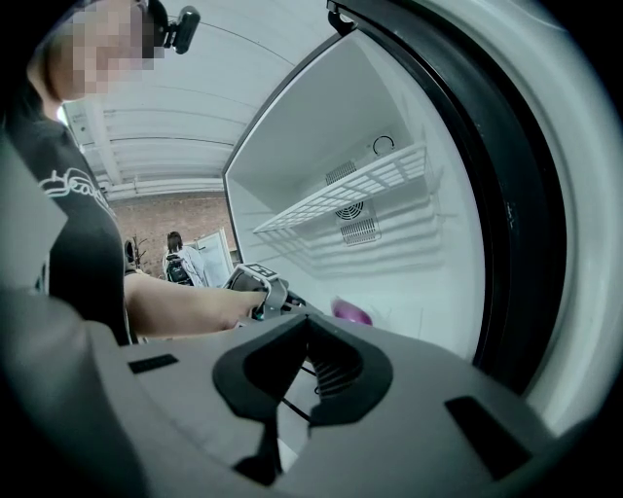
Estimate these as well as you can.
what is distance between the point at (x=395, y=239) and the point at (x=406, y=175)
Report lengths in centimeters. 14.7 cm
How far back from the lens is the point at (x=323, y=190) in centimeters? 19.8 cm
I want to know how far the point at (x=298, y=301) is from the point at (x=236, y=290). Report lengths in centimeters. 11.5 cm
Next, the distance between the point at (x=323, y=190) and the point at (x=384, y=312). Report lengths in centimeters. 27.4 cm
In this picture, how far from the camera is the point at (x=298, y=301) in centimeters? 25.9 cm
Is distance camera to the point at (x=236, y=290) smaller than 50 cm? yes
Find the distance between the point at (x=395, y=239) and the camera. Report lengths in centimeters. 29.9 cm
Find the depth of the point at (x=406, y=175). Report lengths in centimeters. 19.5 cm
